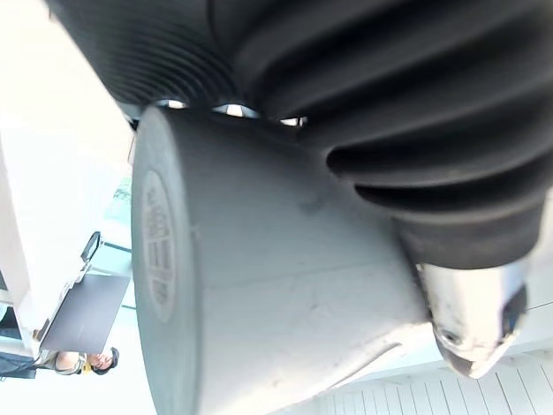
Input: The surface at (322, 284) is how far from the camera? Tell me briefly.
Output: Maybe 66 mm.
Input: The cup @ (257, 294) is how far from the camera? Tell me briefly.
Output: Maybe 59 mm.
Input: The surface at (137, 159) is how far from the camera? Tell me briefly.
Output: Maybe 85 mm.
Input: The surface at (155, 207) is how far from the camera? Tell me briefly.
Output: Maybe 74 mm.
Input: The surface at (203, 133) is how far from the camera? Tell me briefly.
Output: Maybe 65 mm.
Input: The surface at (126, 116) is how far from the camera? Tell me briefly.
Output: Maybe 84 mm.
